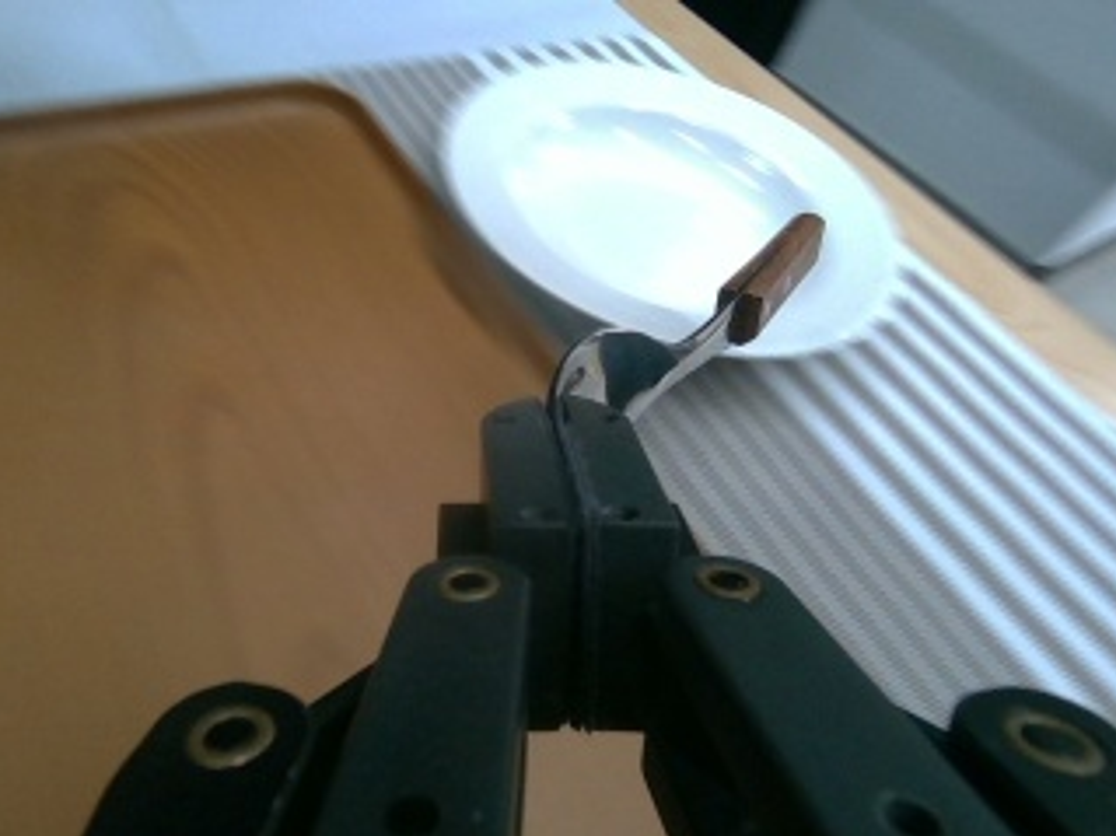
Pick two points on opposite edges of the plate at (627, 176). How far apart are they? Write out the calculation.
True size ≈ 20.3 cm
Edge pixels: (445, 136), (893, 274)
Apparent size = √((893 - 445)² + (274 - 136)²) = 469 px
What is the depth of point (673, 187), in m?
0.372
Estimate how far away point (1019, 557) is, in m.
0.284
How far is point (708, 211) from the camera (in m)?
0.366
